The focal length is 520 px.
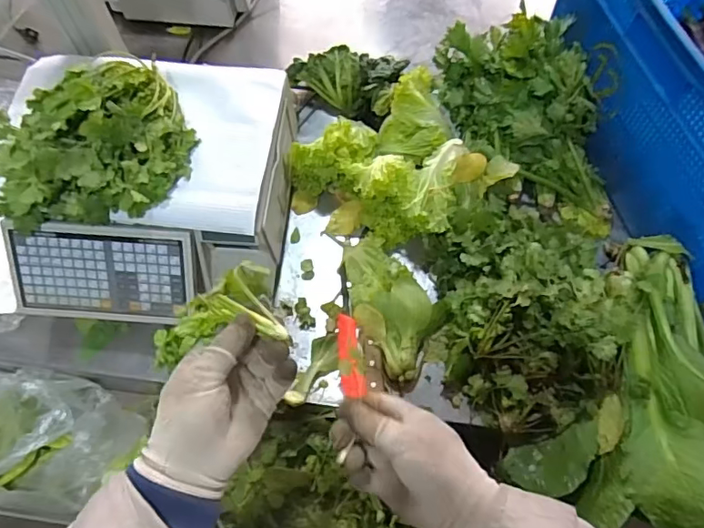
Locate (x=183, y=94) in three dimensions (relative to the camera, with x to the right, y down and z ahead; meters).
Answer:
(-0.245, -0.247, 0.755)

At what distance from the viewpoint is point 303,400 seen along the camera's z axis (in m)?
0.749

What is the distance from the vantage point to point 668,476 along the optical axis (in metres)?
0.624

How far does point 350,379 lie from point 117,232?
14.82 inches

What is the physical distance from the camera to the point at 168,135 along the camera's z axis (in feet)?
2.279

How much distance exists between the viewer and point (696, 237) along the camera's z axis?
2.364 ft

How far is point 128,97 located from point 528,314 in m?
0.599

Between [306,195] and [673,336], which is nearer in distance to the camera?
[673,336]

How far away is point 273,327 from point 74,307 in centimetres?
45.8

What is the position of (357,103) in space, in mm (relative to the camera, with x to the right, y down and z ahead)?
(9, -276, 892)

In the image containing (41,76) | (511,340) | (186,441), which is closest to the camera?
(186,441)

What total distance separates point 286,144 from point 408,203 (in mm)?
212

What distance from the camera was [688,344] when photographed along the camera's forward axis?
27.83 inches

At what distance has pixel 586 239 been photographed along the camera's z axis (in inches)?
33.61

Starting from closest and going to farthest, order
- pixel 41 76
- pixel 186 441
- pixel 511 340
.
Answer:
1. pixel 186 441
2. pixel 511 340
3. pixel 41 76

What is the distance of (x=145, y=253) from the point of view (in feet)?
2.311

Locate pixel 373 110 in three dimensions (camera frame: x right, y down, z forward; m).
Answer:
(0.037, -0.263, 0.891)

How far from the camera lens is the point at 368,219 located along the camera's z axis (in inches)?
33.07

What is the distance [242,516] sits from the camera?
0.763 m

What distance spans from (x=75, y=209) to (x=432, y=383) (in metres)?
0.541

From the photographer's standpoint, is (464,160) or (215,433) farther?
(464,160)

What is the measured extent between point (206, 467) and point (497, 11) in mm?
1057

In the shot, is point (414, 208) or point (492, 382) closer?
point (492, 382)
